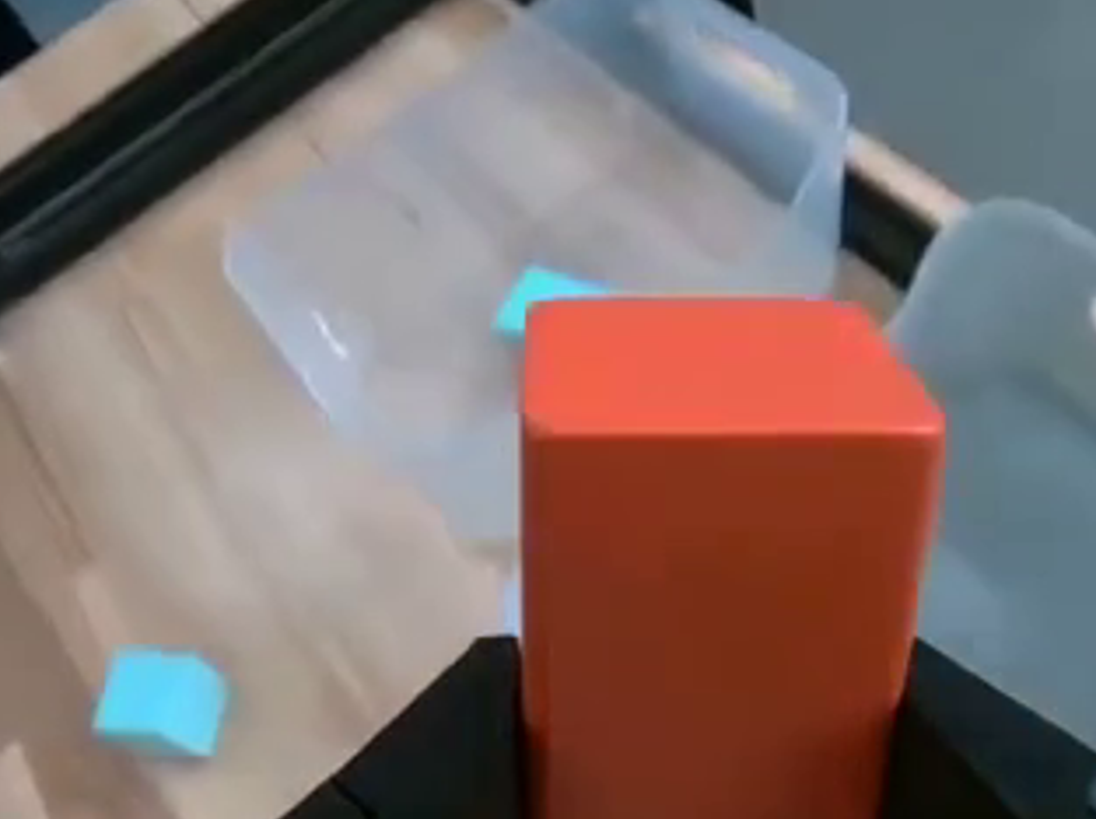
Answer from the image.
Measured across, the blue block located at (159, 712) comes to 0.041 m.
